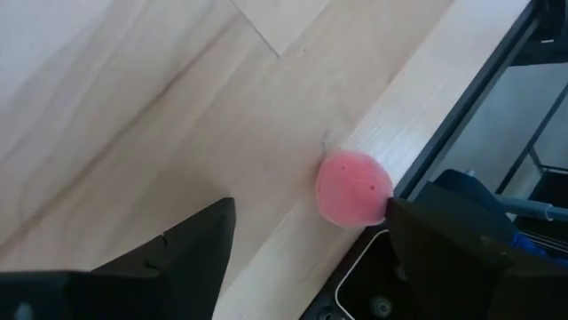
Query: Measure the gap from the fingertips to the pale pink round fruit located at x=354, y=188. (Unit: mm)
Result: 18mm.
